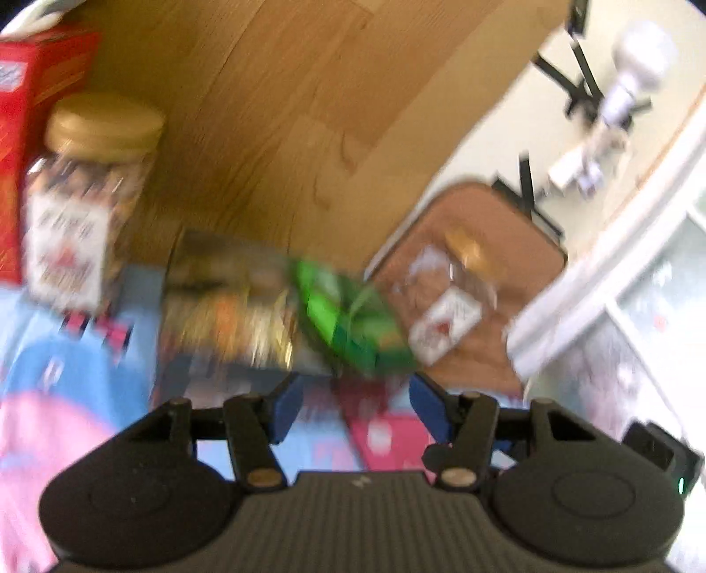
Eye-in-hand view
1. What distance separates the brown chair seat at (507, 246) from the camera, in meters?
Maybe 0.443 m.
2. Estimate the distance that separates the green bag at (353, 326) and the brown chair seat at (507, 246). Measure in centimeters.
Somewhere around 30.1 cm.
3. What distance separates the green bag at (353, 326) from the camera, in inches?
Depth: 10.4 in.
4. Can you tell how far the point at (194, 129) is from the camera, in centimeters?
Close to 24.3 cm.
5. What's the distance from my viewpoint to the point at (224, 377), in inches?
It's about 6.9 in away.
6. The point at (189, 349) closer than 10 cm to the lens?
No.
